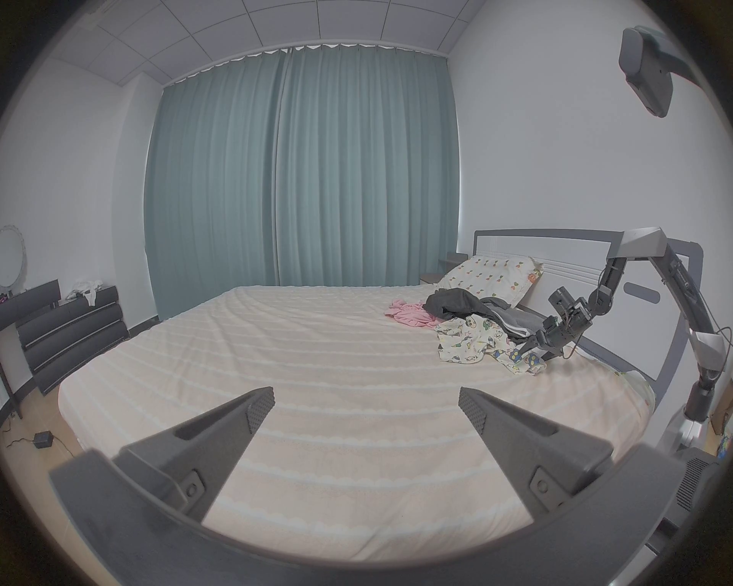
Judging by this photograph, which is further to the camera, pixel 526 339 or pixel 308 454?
pixel 526 339

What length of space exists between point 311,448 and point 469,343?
1.890ft

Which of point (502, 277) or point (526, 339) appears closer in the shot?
point (526, 339)

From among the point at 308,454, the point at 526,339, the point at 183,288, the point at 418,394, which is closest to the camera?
the point at 308,454

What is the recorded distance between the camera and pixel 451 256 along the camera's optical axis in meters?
1.783

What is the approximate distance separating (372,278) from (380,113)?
1.539 metres

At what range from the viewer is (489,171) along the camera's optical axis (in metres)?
1.189

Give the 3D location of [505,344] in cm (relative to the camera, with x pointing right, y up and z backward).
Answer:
(45.4, -16.7, -54.9)

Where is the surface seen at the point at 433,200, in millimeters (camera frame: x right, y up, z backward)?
(635, 866, -1696)

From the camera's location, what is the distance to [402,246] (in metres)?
1.747

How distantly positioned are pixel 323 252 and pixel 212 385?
55.50 inches

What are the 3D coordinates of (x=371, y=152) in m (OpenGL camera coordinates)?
(0.052, 1.216, -1.497)

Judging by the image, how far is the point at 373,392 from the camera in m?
0.441

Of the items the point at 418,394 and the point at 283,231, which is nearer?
the point at 418,394

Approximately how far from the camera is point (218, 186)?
4.668ft

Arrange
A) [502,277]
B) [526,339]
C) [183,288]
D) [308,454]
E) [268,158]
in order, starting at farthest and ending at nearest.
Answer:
[183,288] > [268,158] > [502,277] > [526,339] > [308,454]

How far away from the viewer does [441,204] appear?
1.718 metres

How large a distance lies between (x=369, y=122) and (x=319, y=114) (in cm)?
45.1

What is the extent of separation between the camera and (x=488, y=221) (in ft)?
4.232

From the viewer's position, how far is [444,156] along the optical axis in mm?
1568

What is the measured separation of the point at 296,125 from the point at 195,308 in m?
1.659

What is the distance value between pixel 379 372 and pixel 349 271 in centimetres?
131.0

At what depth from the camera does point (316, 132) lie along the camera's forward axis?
4.566ft
